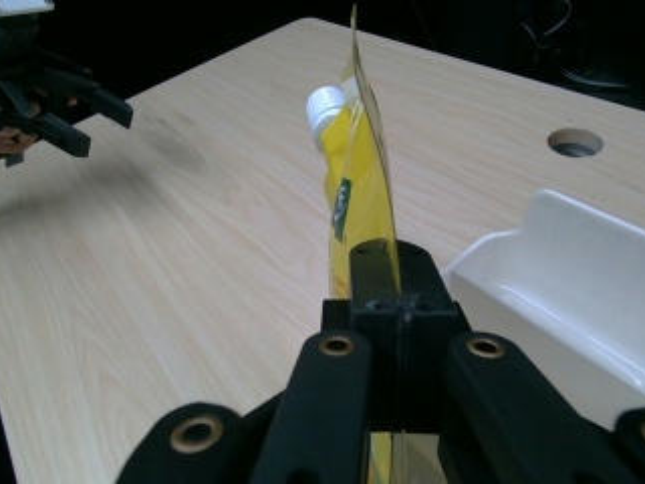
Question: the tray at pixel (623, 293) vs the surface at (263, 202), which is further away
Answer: surface at (263, 202)

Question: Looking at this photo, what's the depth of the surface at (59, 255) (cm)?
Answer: 44.3

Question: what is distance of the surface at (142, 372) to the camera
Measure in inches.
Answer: 12.9

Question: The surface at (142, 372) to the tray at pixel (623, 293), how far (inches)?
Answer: 12.8

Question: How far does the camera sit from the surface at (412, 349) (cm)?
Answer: 7.8

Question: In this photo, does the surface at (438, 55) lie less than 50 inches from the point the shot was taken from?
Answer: yep

